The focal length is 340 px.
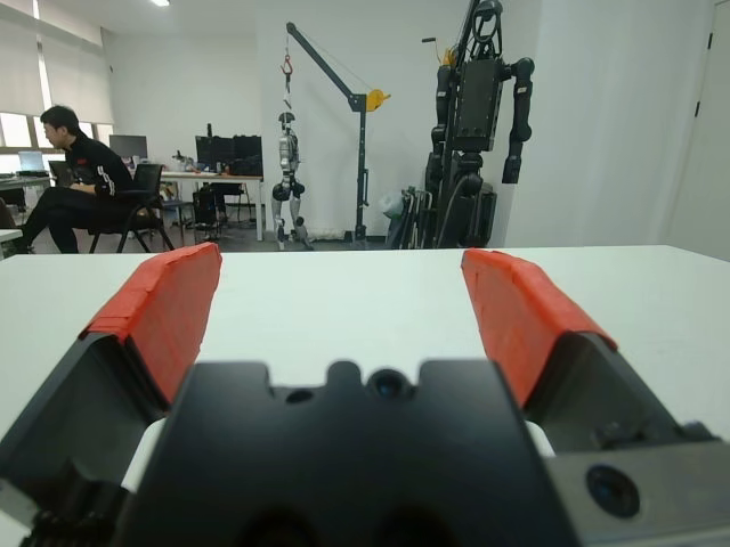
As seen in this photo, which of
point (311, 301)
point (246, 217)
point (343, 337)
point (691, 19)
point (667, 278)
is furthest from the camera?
point (246, 217)

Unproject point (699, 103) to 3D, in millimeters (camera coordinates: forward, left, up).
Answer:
(2625, -2866, 1475)

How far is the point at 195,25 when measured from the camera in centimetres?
367.1

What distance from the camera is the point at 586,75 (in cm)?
258.2

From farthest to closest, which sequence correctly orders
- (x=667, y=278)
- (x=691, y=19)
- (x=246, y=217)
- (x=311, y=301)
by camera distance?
(x=246, y=217), (x=691, y=19), (x=667, y=278), (x=311, y=301)

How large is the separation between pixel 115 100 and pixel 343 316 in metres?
4.97

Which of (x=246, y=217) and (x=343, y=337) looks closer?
(x=343, y=337)

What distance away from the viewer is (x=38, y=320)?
376 millimetres

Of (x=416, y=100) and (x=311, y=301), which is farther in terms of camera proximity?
(x=416, y=100)

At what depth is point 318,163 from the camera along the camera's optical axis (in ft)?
11.46

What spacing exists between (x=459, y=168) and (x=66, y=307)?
9.288 ft

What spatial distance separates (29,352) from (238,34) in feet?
14.62

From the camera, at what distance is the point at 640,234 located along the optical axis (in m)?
3.02

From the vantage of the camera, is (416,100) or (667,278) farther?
(416,100)

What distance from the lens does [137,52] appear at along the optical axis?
3.79 m

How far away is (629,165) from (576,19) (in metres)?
1.22

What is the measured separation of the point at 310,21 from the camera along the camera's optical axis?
3080 millimetres

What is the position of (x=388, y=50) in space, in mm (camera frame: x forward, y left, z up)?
(3166, -417, 2180)

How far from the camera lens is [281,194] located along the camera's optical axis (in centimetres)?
299.3

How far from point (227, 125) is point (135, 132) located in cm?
112.4

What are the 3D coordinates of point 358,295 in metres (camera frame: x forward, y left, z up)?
(0.470, -0.021, -0.013)

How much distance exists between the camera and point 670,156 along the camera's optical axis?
9.140 ft

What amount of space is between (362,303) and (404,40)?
11.708ft
